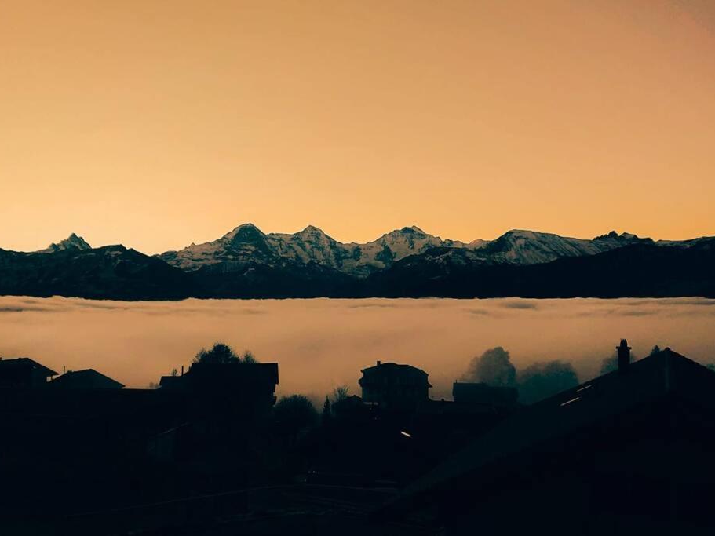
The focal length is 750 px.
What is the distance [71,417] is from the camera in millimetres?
56341

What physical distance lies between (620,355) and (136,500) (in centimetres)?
3716

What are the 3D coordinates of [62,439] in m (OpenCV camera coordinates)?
(-21.07, 12.27, 53.53)

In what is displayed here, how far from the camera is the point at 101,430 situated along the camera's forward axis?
55.1 metres

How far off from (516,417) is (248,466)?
123 ft

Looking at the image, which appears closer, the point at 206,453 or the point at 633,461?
the point at 633,461

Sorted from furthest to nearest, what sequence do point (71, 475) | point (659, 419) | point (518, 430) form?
point (71, 475), point (518, 430), point (659, 419)

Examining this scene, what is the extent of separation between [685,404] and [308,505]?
101 feet

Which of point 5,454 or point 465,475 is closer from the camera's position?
point 465,475

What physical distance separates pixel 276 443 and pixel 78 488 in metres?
28.5

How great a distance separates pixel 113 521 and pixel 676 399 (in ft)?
94.3

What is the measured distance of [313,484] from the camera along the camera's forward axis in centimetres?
4671

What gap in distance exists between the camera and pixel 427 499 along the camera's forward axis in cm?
827

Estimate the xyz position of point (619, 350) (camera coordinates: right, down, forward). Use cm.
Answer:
(611, 192, 1751)

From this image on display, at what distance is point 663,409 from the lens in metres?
7.38

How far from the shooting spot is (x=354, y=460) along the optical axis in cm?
5838

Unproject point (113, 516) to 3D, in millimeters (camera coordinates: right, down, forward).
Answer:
(-10110, 10304, 31062)

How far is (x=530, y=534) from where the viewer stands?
7968mm

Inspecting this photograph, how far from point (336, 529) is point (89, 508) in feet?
96.2

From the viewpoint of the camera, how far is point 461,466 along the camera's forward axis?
43.1 ft

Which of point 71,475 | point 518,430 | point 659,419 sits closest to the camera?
point 659,419

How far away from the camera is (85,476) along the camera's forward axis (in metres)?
49.5

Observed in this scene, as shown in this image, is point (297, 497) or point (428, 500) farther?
point (297, 497)
